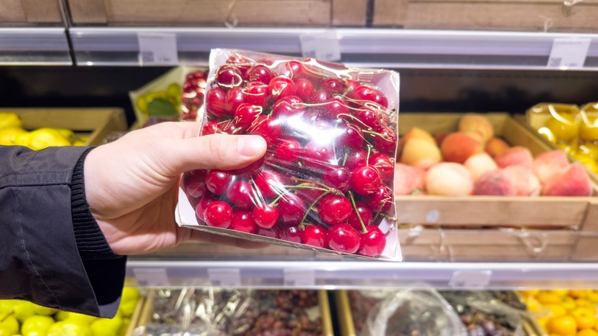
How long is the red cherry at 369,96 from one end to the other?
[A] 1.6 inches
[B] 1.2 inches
B
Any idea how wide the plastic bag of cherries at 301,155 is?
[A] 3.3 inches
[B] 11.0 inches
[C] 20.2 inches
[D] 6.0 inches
D
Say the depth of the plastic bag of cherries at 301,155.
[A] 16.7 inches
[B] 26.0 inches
A
